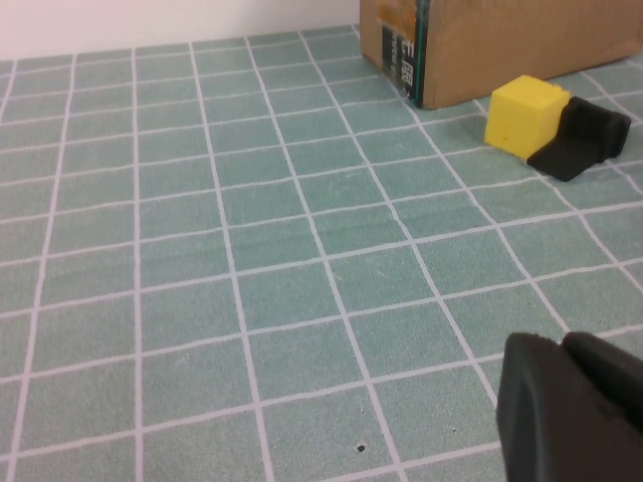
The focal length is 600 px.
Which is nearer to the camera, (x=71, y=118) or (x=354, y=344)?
(x=354, y=344)

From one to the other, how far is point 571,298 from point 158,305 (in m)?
0.206

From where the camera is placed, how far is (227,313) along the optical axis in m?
0.305

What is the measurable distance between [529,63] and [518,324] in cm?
25.9

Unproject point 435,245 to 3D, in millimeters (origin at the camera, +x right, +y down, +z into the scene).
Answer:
(65, -2, 336)

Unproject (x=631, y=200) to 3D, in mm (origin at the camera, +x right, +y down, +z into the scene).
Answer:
(182, -28, 355)

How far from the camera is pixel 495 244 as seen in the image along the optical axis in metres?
0.332

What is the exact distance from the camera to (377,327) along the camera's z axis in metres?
0.292

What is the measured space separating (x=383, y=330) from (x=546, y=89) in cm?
20.7

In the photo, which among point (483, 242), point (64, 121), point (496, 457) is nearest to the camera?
point (496, 457)

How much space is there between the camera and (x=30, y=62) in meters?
0.572

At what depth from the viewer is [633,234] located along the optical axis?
1.088 ft

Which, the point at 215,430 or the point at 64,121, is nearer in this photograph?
the point at 215,430

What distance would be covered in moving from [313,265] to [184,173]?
134 mm

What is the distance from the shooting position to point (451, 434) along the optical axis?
0.246 metres

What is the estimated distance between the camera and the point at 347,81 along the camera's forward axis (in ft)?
1.645

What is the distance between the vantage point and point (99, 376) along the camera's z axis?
0.281 m

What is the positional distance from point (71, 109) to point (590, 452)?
1.657 feet

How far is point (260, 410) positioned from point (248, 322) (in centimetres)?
5.2

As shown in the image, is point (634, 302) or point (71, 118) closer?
point (634, 302)

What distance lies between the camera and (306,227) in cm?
35.5

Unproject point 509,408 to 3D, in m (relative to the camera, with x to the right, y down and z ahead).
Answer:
(0.034, 0.028, 0.108)

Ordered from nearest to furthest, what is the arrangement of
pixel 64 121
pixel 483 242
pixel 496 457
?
pixel 496 457
pixel 483 242
pixel 64 121
